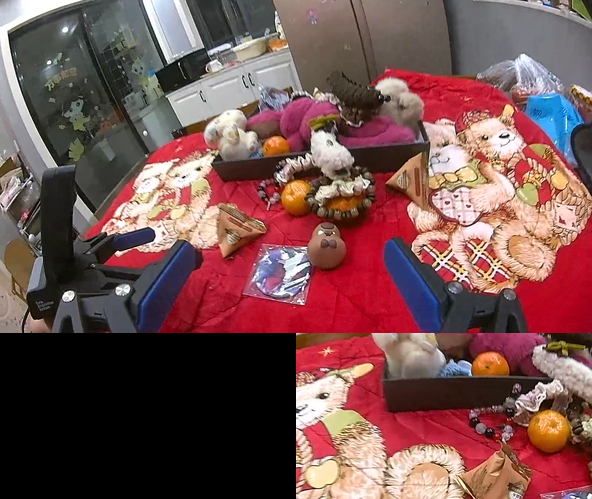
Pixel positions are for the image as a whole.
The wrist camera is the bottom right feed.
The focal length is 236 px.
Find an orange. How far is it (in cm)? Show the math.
Position in the image: (490, 364)
Edge pixels: (471, 364), (508, 363)
Size in the image = √((508 − 471)² + (364 − 363)²) = 37 px
True size ≈ 3.7 cm
Distance = focal length × true size ÷ size in the image = 236 × 3.7 ÷ 37 = 23.6 cm
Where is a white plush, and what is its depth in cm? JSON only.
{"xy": [408, 344], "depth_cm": 20.0}
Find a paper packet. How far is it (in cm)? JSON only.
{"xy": [501, 488], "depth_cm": 15.2}
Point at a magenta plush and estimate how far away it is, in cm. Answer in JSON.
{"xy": [501, 336], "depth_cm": 25.5}
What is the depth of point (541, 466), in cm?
20.3
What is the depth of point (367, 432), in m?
0.209
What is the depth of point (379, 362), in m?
0.301
